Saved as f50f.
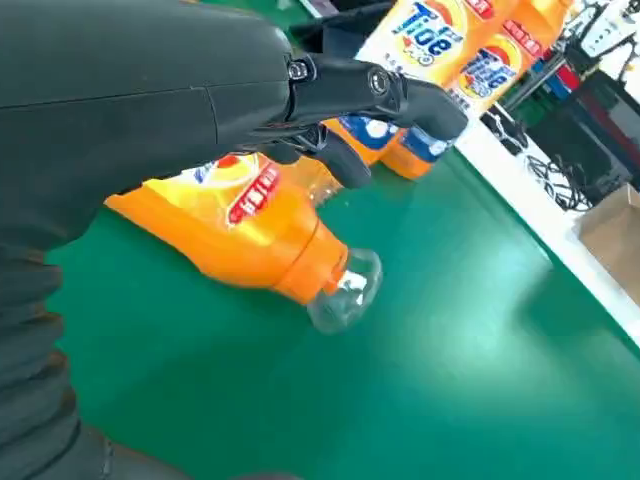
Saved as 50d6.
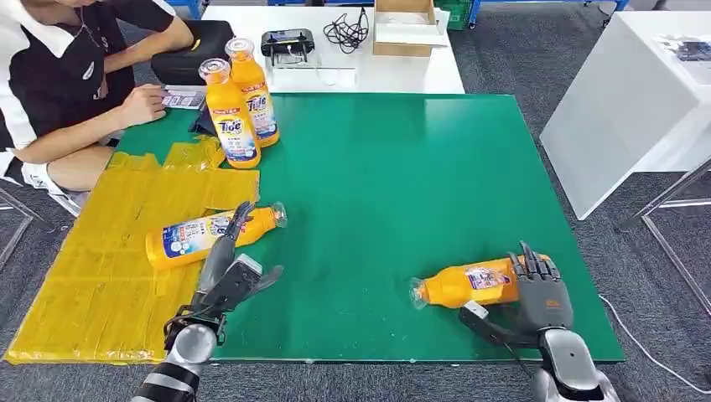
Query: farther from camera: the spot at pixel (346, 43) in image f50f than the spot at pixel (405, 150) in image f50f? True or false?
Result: True.
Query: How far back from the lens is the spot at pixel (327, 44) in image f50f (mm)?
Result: Approx. 540 mm.
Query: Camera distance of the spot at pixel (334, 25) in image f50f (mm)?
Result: Approx. 538 mm.
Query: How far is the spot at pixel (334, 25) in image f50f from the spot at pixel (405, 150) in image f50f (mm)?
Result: Approx. 199 mm.
